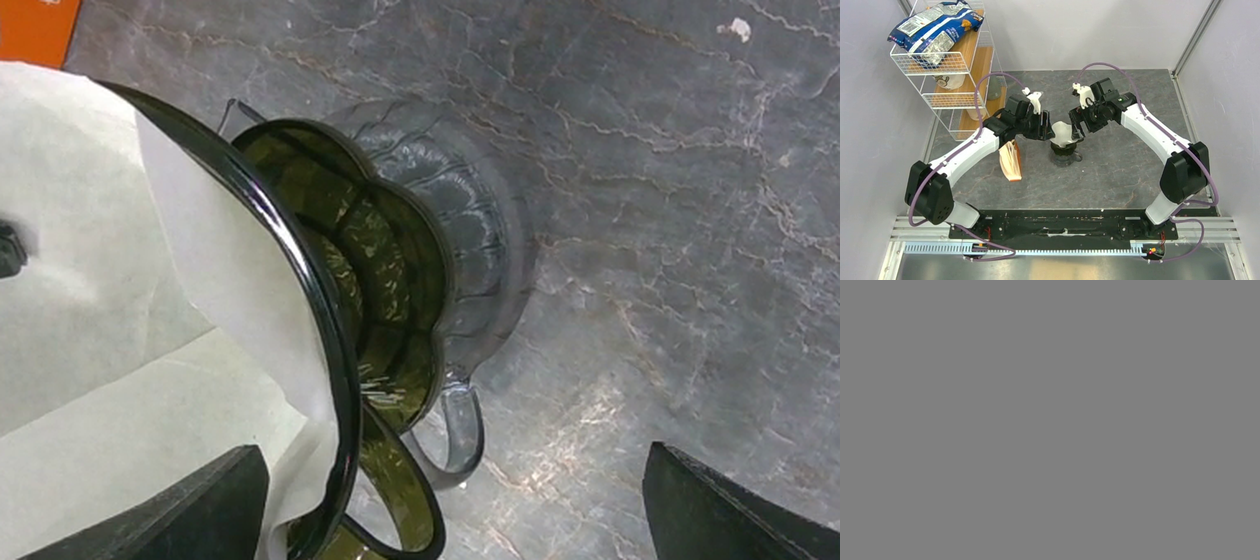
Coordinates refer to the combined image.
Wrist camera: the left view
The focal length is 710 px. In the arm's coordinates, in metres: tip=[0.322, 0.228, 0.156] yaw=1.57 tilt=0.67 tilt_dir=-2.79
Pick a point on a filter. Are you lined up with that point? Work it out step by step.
Filter: pixel (50, 379)
Spot straight below the gripper: (553, 329)
Error right in the picture ≈ -0.085 m
Error up in the picture ≈ 0.017 m (as if seen from straight overhead; perspective puts the point's pixel below the landing spot)
Picture right, in the arm's axes = (cos(yaw), sin(yaw)) = (cos(1.57), sin(1.57)) = (0.001, 1.000)
Picture up, in the arm's axes = (-sin(yaw), cos(yaw)) = (-1.000, 0.001)
Move = error right × picture right + error up × picture up = -0.085 × (0.001, 1.000) + 0.017 × (-1.000, 0.001) = (-0.017, -0.085) m
Goal = tip + move = (0.322, 0.228) + (-0.017, -0.085) = (0.305, 0.143) m
Length of the move = √((-0.017)² + (-0.085)²) = 0.087 m
Lined up (within 0.02 m)? 0.087 ≥ 0.02, so no
